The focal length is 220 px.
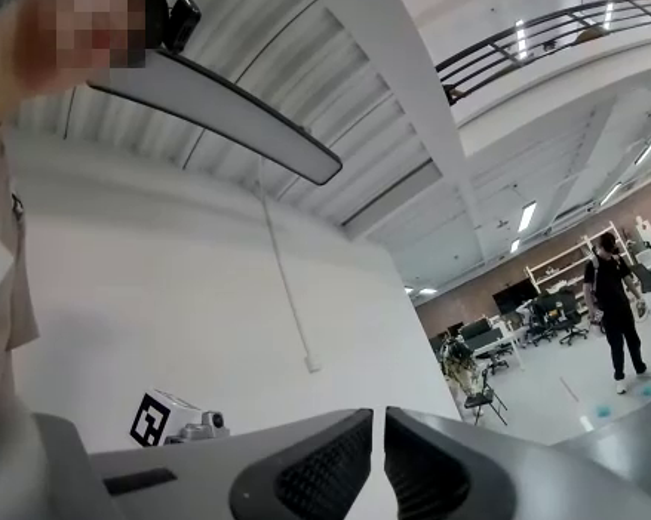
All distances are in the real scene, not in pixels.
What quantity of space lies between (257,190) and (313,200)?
0.51 metres

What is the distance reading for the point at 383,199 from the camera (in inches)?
84.45

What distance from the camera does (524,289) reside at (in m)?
4.55

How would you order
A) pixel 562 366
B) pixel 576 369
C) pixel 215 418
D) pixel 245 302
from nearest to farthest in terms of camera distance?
1. pixel 215 418
2. pixel 245 302
3. pixel 576 369
4. pixel 562 366

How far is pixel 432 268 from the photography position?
475.4cm

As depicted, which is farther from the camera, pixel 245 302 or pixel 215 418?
pixel 245 302

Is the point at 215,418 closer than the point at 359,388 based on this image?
Yes

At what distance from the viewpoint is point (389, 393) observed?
4.801ft

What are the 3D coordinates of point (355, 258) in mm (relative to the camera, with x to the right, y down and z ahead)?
(300, -19, 2302)

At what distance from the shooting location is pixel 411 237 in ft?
10.61

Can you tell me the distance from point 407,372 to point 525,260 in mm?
5779

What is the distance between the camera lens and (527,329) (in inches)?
159.06

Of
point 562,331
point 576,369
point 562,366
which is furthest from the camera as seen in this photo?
point 562,331

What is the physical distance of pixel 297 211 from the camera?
1972mm

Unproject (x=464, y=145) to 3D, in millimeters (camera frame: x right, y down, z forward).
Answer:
(1099, -1013, 1581)

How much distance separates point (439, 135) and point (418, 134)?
7.08 inches

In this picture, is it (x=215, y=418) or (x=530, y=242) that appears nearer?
(x=215, y=418)

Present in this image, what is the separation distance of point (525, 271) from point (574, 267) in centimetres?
148.6

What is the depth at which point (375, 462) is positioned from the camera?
3.276 feet

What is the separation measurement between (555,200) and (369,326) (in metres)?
4.90

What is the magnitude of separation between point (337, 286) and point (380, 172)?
3.490 feet

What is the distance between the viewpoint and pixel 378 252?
2.92 metres

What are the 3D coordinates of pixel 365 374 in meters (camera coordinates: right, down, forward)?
(0.259, 0.804, 1.430)
